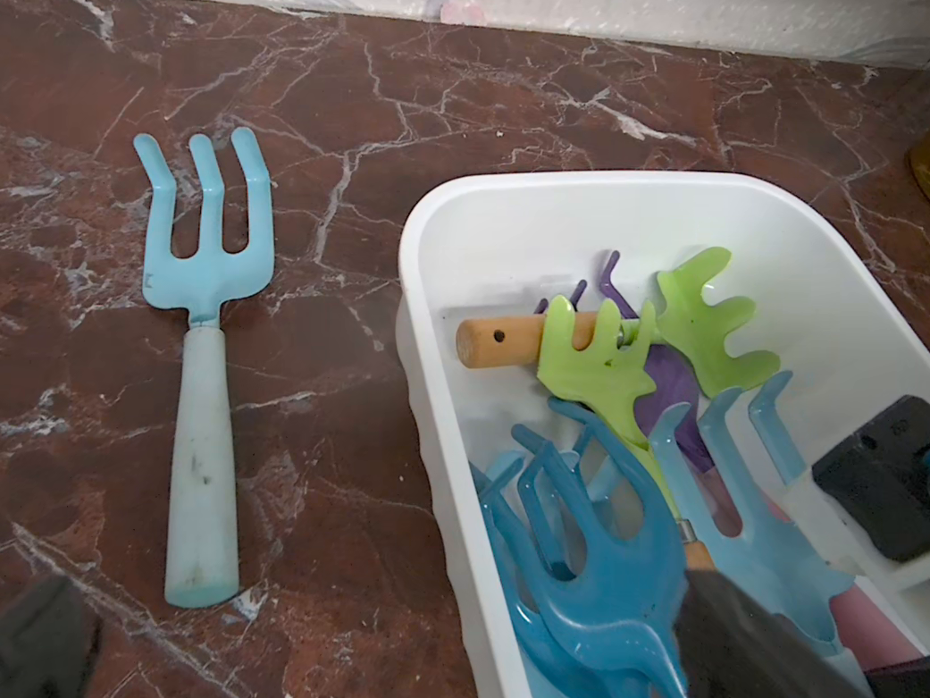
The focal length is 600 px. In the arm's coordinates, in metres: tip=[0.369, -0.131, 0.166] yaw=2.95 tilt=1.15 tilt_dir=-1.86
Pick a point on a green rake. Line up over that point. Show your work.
Green rake: pixel (603, 351)
Going straight down, the gripper lands at: (282, 694)
Offset right in the image: about 0.143 m
Offset up in the image: about 0.134 m
Image right, in the arm's axes = (cos(yaw), sin(yaw)) = (cos(2.95), sin(2.95)) = (-0.982, 0.190)
Image up, in the arm's axes = (-sin(yaw), cos(yaw)) = (-0.190, -0.982)
Move = offset right * image right + offset up * image up = 0.143 * (-0.982, 0.190) + 0.134 * (-0.190, -0.982) = (-0.166, -0.104) m
Target = tip + move = (0.369, -0.131) + (-0.166, -0.104) = (0.203, -0.235) m
Length of the move = sqrt((-0.166)^2 + (-0.104)^2) = 0.196 m
Already lined up (within 0.02 m)? 0.196 >= 0.02, so no
